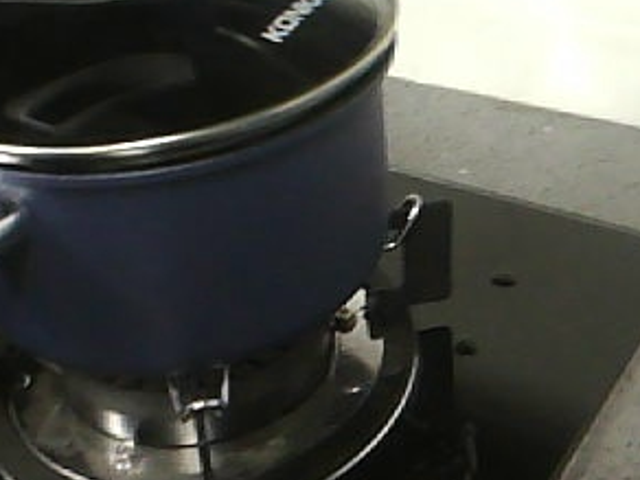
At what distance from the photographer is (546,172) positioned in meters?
0.55

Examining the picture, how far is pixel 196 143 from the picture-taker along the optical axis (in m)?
0.30

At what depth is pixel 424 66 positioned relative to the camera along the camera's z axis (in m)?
0.63

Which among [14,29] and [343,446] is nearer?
[14,29]

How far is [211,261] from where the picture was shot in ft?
1.06

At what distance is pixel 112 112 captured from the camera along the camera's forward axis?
1.024 ft

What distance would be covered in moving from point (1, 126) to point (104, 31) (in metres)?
0.06

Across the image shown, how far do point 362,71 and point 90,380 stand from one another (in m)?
0.15

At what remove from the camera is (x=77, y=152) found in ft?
0.98

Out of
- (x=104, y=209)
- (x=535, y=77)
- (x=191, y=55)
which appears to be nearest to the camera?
(x=104, y=209)

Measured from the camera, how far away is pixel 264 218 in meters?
0.32

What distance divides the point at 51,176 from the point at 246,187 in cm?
5.5

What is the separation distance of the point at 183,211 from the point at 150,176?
0.02 m

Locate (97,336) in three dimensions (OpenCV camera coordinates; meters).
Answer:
(-0.069, 0.030, 0.335)

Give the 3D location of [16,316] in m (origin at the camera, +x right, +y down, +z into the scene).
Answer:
(-0.098, 0.025, 0.346)

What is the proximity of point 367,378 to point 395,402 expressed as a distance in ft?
0.05

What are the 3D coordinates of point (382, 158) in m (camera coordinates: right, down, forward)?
(0.022, -0.028, 0.372)

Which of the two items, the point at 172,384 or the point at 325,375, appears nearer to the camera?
the point at 172,384

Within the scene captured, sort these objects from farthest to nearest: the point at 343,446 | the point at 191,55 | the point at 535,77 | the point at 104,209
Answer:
1. the point at 535,77
2. the point at 343,446
3. the point at 191,55
4. the point at 104,209

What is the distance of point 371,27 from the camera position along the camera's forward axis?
1.144 feet

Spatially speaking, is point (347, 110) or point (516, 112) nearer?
point (347, 110)

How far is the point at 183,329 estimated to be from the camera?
0.33 metres

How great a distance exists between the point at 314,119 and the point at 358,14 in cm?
5.9
